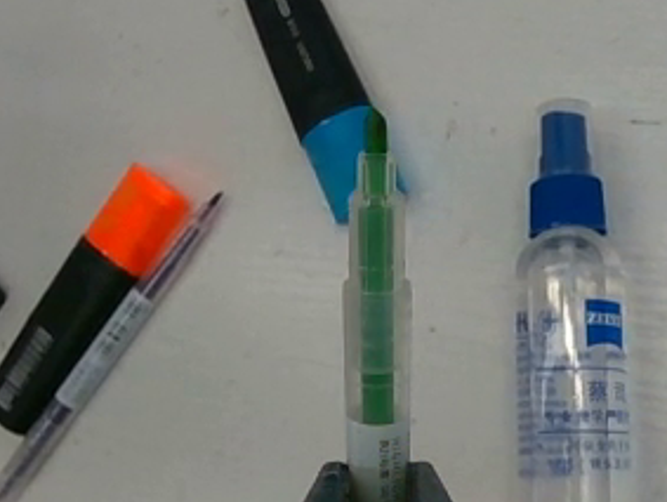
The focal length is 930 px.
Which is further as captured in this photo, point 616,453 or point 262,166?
point 262,166

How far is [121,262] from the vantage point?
326 mm

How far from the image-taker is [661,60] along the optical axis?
11.60 inches

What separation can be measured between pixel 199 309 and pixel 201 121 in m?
0.07

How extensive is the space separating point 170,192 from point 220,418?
8.0 cm

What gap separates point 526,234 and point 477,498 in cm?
8.5

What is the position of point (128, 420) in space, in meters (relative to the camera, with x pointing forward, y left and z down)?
(0.327, 0.072, 0.060)

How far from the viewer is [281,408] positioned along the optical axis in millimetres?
309

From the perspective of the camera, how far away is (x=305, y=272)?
1.043ft

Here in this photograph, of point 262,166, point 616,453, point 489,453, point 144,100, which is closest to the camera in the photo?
point 616,453

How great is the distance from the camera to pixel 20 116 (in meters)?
0.38

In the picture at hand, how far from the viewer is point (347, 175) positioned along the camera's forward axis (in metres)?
0.31

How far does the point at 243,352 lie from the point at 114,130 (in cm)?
10.2

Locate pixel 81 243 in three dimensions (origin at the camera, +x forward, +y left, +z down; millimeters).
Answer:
(334, 88, -2)

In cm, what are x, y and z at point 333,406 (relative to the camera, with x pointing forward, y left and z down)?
(30.3, 0.0, 5.1)

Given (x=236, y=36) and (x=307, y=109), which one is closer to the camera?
(x=307, y=109)

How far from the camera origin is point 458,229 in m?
0.30

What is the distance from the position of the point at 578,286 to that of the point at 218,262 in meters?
0.13

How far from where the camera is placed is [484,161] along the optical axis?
306 mm

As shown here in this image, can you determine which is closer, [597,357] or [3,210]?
[597,357]

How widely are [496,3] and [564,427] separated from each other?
0.15 m

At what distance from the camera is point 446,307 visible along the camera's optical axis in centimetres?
29.8

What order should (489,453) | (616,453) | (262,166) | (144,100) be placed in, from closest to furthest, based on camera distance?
(616,453) → (489,453) → (262,166) → (144,100)
